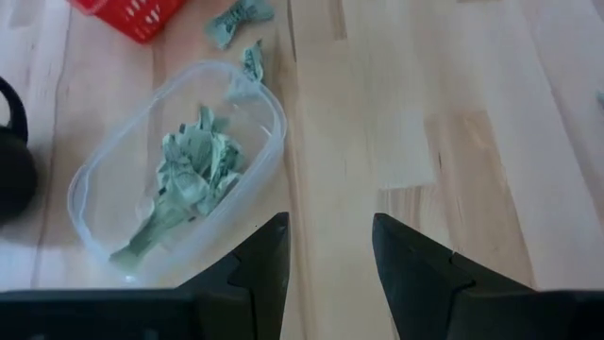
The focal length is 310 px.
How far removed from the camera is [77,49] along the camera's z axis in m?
0.297

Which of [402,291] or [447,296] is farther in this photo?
[402,291]

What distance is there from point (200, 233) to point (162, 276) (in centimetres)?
4.2

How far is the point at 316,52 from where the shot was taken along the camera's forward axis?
24.9 centimetres

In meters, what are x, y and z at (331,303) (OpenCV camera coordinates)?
(0.017, 0.084, 0.197)

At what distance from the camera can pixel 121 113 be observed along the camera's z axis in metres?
0.267

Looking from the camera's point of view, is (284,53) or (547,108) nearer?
(547,108)

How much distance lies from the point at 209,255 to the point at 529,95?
0.251 meters

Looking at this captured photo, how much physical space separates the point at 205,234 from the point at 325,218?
0.088 m

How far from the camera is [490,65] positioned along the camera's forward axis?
0.722 feet

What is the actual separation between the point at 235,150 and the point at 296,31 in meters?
0.118

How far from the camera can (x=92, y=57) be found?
29.1 centimetres

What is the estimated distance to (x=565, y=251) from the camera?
181mm

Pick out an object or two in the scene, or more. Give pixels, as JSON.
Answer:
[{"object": "clear tub", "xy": [114, 179]}]

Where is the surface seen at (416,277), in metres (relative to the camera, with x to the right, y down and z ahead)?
(0.027, 0.025, 0.073)

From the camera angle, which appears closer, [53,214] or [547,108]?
[547,108]

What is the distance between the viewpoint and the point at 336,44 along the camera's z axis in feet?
0.813

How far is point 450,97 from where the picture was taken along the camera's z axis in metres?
0.219
